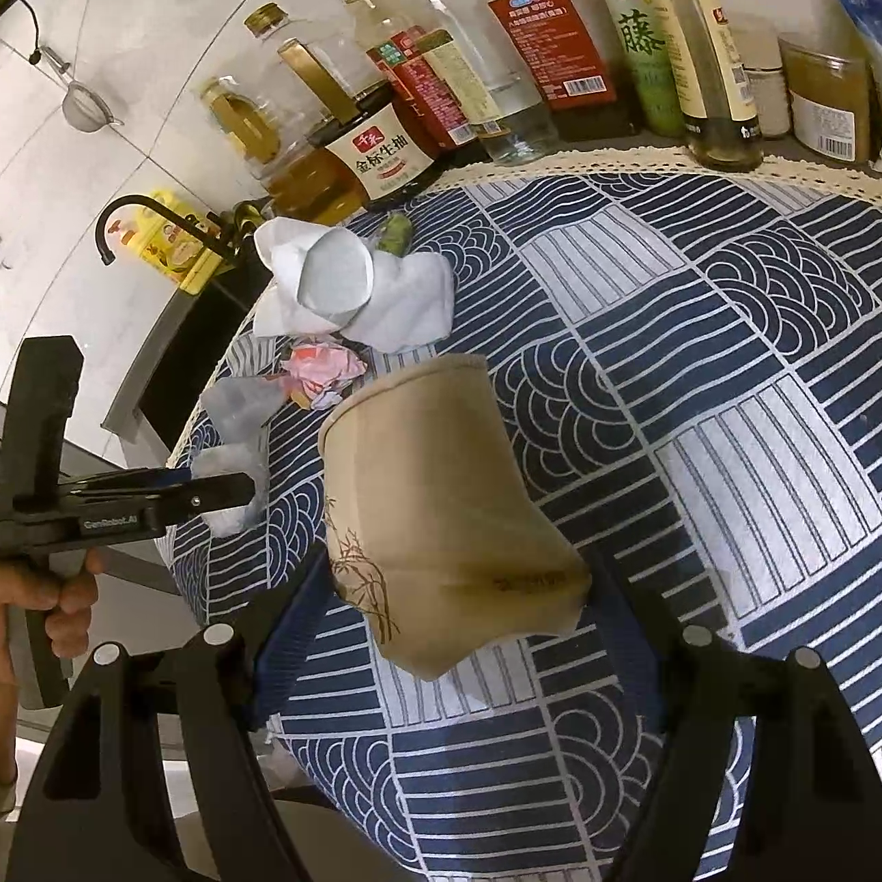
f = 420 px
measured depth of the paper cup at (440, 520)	95 millimetres.
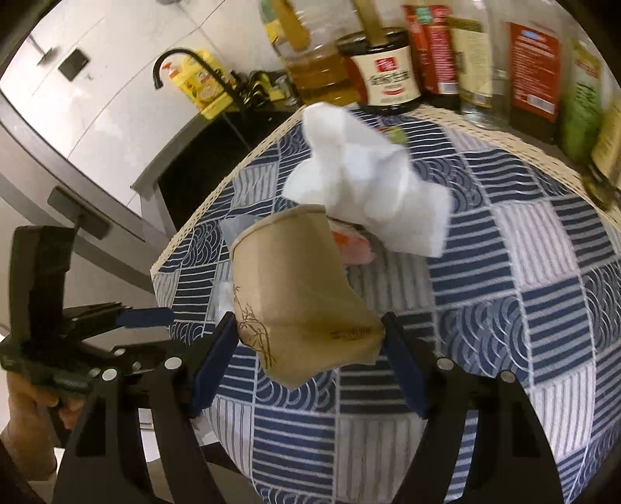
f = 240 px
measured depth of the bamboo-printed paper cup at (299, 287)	96 millimetres.
